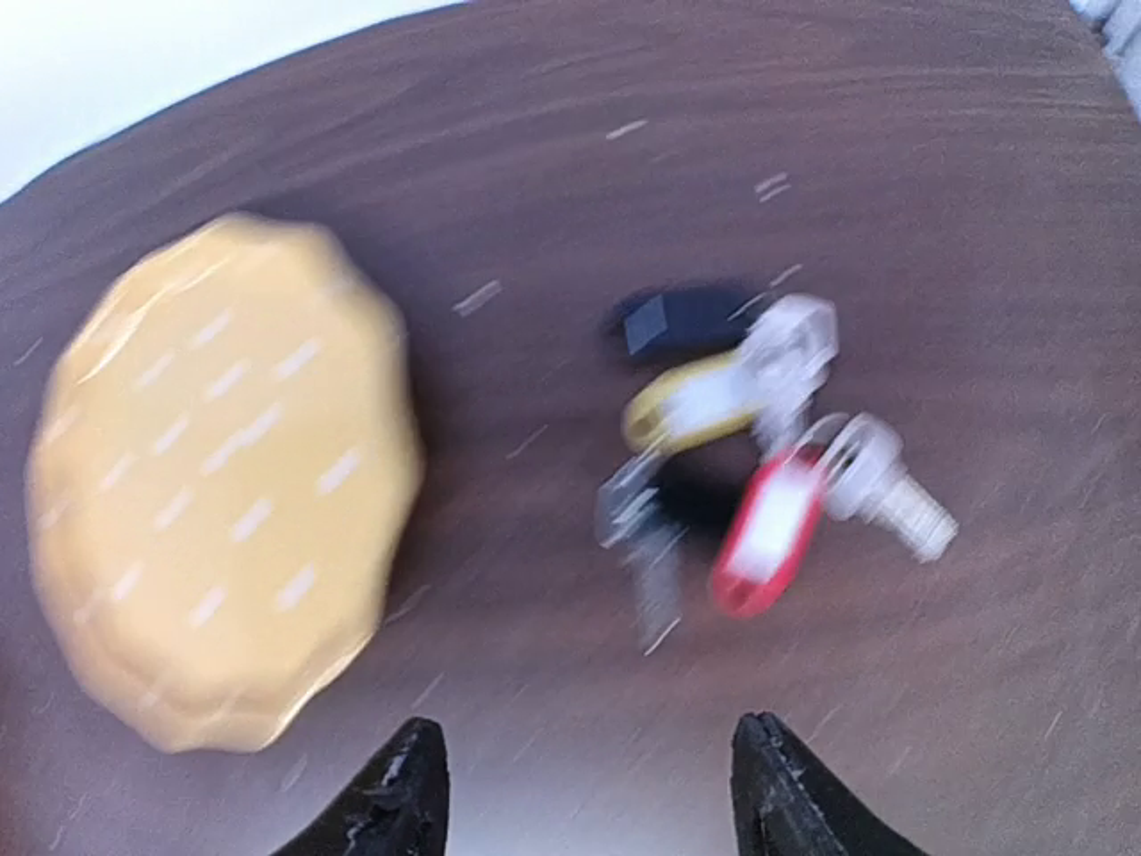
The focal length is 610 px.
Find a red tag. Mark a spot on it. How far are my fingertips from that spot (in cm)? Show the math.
Where the fingertips would meet: pixel (588, 749), depth: about 9.2 cm
Red tag: pixel (771, 534), depth: about 17.7 cm
Ahead = object depth - fingertip depth = 17.7 - 9.2 = 8.5 cm
Right of the fingertips: about 5.7 cm
Down from the fingertips: about -2.1 cm
Total distance = sqrt(ahead^2 + right^2 + down^2) = sqrt(8.5^2 + 5.7^2 + (-2.1)^2) = 10.4 cm
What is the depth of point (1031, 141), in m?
0.190
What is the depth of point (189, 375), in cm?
20.8
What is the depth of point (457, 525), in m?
0.194
